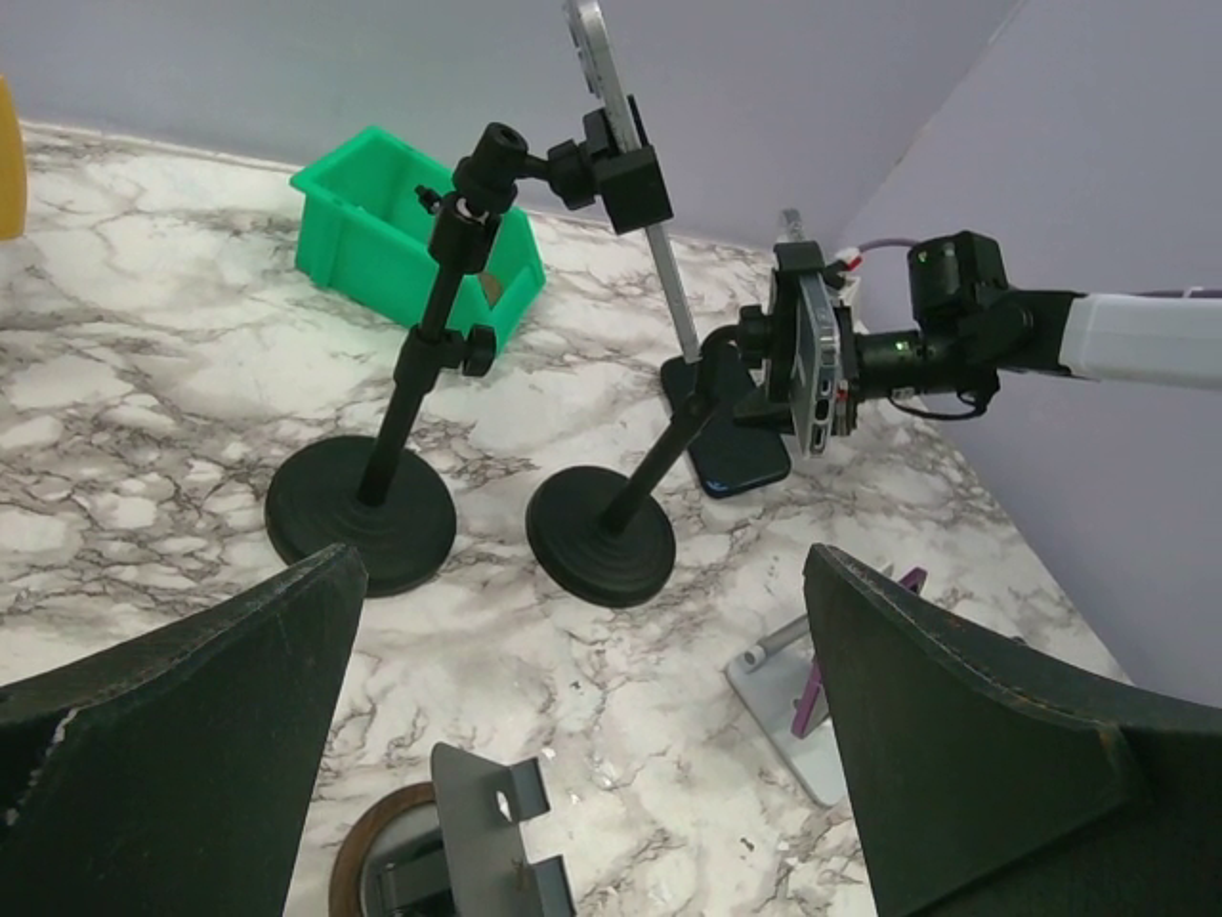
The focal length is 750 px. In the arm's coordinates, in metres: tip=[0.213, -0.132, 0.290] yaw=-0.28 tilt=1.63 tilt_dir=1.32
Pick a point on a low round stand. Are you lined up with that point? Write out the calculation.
Low round stand: pixel (600, 533)
Going straight down, the gripper lands at: (336, 903)
Gap right in the image ~ 0.116 m
Gap up in the image ~ 0.235 m
Image right, in the arm's axes = (cos(yaw), sin(yaw)) = (cos(-0.28), sin(-0.28)) = (0.961, -0.276)
Image up, in the arm's axes = (-sin(yaw), cos(yaw)) = (0.276, 0.961)
Move = gap right * image right + gap up * image up = 0.116 * (0.961, -0.276) + 0.235 * (0.276, 0.961) = (0.176, 0.194) m
New position = tip + move = (0.213, -0.132) + (0.176, 0.194) = (0.389, 0.062) m
Length of the move = sqrt(0.176**2 + 0.194**2) = 0.262 m
Lined up (within 0.02 m)? 0.262 >= 0.02, so no
